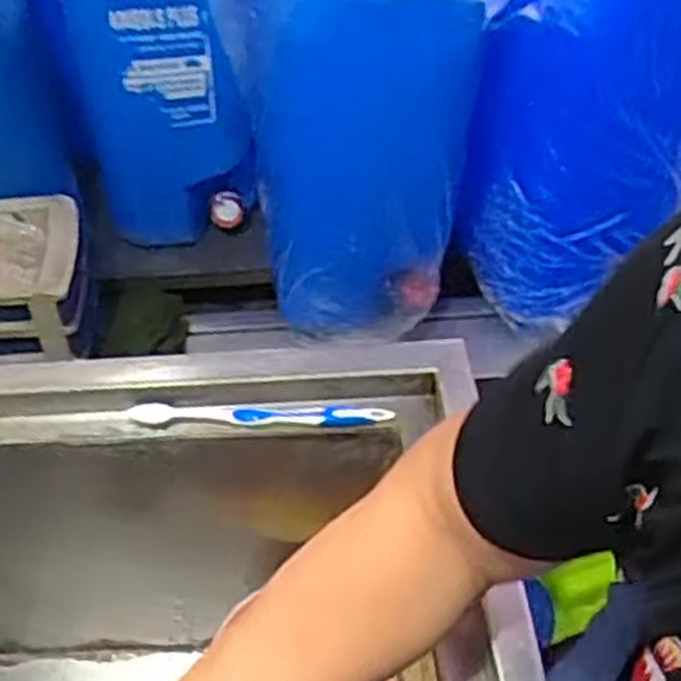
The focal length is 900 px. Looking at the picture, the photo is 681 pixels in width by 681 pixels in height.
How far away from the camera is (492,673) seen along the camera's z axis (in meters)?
0.507

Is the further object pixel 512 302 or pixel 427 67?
pixel 512 302

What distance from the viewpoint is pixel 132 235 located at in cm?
96.3

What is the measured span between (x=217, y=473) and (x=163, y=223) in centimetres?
39.3

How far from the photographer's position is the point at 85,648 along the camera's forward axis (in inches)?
34.84

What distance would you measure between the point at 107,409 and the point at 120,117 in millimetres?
363

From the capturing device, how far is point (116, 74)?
2.714 feet

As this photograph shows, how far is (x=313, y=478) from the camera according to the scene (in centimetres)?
66.4

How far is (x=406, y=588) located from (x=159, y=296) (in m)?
0.637

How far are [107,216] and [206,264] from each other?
0.410 feet

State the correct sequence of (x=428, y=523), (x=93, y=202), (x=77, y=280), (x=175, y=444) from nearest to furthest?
(x=428, y=523) → (x=175, y=444) → (x=77, y=280) → (x=93, y=202)

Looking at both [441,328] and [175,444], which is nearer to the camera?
[175,444]

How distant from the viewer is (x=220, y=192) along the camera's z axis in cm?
96.1

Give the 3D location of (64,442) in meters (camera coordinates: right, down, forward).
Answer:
(-0.192, 0.071, 0.613)

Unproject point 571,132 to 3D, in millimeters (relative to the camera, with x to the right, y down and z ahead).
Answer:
(191, -174, 787)

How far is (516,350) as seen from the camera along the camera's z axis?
0.974 metres

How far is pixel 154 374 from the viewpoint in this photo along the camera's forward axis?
61.2 centimetres

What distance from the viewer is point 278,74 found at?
2.569 feet

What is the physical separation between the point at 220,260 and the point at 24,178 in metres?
0.237

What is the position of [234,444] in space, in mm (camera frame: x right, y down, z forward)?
(-75, 72, 627)

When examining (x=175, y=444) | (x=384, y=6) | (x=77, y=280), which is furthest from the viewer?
(x=77, y=280)

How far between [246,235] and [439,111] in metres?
0.301
